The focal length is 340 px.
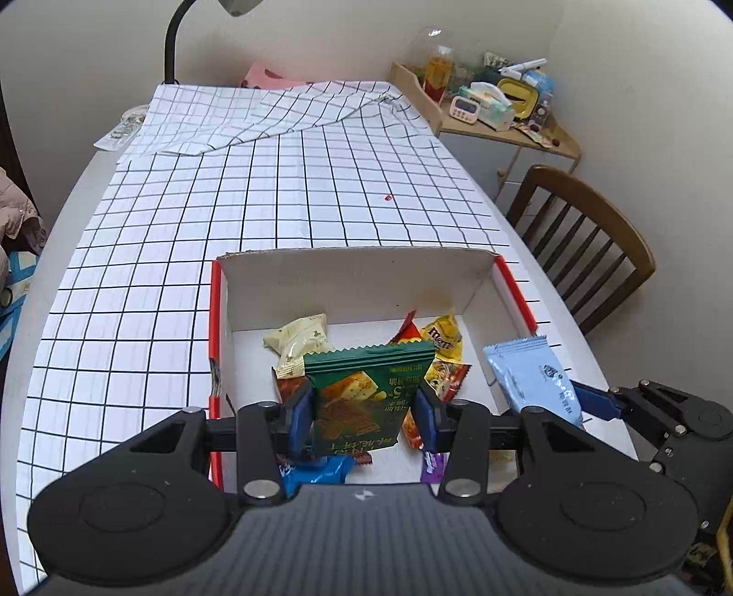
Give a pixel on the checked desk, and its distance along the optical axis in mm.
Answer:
[183,257], 393 mm

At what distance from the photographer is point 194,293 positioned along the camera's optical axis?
366 mm

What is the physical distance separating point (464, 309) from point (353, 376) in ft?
1.007

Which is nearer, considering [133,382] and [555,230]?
[133,382]

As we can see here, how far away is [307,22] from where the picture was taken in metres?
0.697

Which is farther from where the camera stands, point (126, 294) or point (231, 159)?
point (231, 159)

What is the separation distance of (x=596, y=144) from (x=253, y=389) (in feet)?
3.956

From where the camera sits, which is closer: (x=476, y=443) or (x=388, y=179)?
(x=476, y=443)

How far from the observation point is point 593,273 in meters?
0.866

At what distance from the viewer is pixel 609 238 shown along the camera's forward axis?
2.562ft

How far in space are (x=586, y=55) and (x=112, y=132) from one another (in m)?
1.430

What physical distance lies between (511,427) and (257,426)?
7.4cm

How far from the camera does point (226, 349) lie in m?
0.265

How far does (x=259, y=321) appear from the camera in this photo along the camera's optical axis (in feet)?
1.116

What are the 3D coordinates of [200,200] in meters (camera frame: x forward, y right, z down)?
(0.466, -0.248, -0.161)

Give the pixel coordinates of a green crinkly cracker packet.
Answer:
[362, 399]

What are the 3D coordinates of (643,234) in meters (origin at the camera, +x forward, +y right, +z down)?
(0.765, 0.856, -0.217)

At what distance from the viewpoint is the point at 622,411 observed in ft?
0.535

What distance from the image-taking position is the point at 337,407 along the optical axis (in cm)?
13.9
